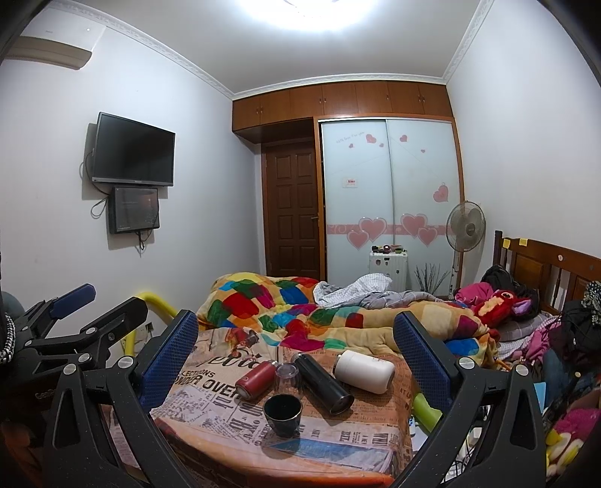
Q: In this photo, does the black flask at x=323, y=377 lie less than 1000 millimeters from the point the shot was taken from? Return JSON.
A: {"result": true}
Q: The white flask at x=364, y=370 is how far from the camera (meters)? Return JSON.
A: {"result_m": 0.462}
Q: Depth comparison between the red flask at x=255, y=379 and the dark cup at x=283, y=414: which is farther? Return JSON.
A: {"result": "red flask"}
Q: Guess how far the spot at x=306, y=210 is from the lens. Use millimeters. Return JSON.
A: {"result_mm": 3046}
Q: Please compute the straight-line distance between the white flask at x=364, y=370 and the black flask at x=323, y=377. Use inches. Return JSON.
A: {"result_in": 3.7}
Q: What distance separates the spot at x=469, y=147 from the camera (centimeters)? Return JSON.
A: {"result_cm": 159.1}
